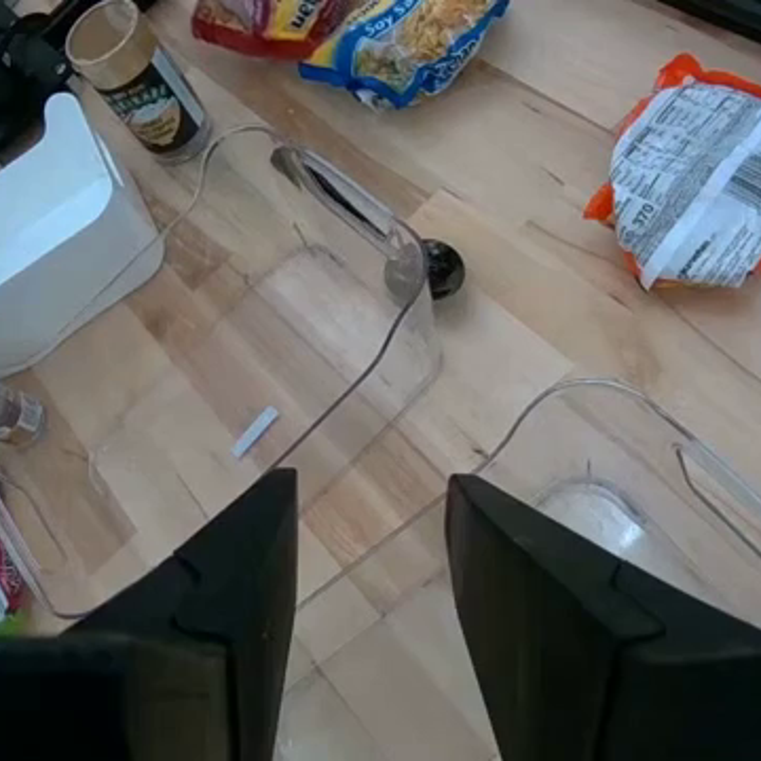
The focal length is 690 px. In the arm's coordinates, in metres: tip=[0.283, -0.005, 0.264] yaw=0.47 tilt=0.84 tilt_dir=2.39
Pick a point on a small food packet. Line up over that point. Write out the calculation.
Small food packet: at (730, 159)
Spot straight below the gripper: (526, 631)
Error right in the picture ≈ 0.135 m
Error up in the picture ≈ 0.228 m
Picture right, in the arm's axes = (cos(yaw), sin(yaw)) = (cos(0.47), sin(0.47)) = (0.892, 0.453)
Picture up, in the arm's axes = (-sin(yaw), cos(yaw)) = (-0.453, 0.892)
Move = error right × picture right + error up × picture up = 0.135 × (0.892, 0.453) + 0.228 × (-0.453, 0.892) = (0.017, 0.265) m
Target = tip + move = (0.283, -0.005) + (0.017, 0.265) = (0.300, 0.260) m
Distance to move = √(0.017² + 0.265²) = 0.266 m
Lined up before the move (within 0.02 m)? 0.266 ≥ 0.02, so no
